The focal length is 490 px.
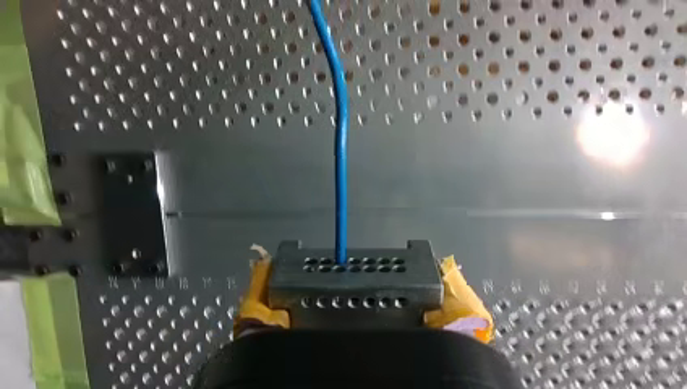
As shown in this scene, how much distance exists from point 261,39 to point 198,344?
0.247 metres

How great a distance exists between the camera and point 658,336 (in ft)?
1.178

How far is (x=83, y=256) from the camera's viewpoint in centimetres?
40.1

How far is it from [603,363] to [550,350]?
4.0cm

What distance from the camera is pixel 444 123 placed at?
0.346 metres

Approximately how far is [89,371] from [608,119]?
17.94 inches

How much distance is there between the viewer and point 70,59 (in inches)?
14.44

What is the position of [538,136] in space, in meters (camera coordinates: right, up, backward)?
(0.134, 0.050, -0.341)

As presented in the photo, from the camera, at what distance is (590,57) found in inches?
12.85

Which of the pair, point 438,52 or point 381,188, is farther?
point 381,188

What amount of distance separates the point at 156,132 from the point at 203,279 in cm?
12.1

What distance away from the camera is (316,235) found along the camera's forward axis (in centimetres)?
37.4

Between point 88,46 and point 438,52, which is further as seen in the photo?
point 88,46

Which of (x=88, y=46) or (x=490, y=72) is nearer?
(x=490, y=72)

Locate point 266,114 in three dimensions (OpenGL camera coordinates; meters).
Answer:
(-0.058, 0.069, -0.359)

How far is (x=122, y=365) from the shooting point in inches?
16.42

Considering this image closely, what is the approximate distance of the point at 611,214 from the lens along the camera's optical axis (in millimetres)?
346
